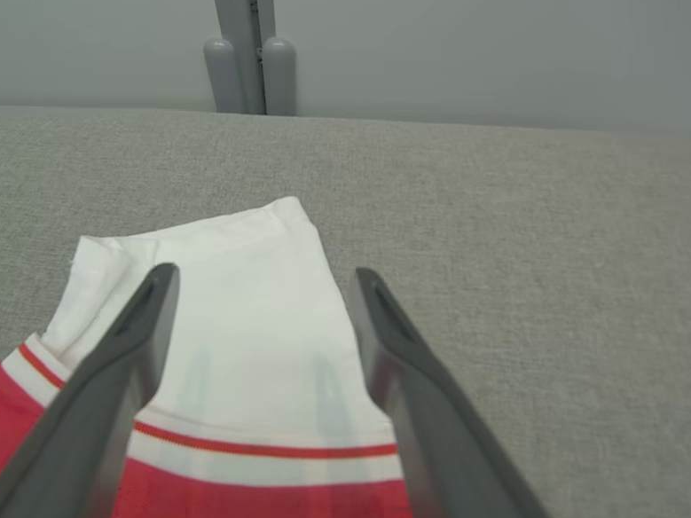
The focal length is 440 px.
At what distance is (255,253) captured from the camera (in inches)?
7.80

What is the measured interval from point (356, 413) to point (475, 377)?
49 mm

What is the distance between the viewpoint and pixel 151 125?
0.256 metres

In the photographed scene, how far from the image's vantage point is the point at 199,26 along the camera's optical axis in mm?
466

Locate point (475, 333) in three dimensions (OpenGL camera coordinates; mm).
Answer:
(52, -30, -189)

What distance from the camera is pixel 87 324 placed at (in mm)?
166

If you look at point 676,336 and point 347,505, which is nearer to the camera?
point 347,505

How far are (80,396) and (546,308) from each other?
0.185 meters

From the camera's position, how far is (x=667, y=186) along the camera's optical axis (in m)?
0.248

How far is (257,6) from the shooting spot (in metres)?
0.453

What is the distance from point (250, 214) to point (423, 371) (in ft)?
0.492

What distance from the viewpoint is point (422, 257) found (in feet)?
0.680

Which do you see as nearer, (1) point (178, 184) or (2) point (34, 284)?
(2) point (34, 284)

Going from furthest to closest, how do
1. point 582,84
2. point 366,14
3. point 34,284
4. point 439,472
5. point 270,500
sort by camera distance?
point 582,84, point 366,14, point 34,284, point 270,500, point 439,472

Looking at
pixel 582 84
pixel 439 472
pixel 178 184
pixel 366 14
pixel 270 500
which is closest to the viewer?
pixel 439 472

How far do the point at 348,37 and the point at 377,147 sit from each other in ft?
0.944

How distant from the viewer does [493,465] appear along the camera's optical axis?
0.066m

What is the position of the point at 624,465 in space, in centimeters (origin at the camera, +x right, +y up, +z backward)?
(9.8, -7.3, -16.9)

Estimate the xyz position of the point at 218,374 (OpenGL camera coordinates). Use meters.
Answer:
(-0.050, -0.046, -0.166)

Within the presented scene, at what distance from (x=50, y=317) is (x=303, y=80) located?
0.441 meters

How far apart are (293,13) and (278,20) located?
1.9cm

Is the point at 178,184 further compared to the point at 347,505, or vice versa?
the point at 178,184

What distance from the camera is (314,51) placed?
0.493 meters
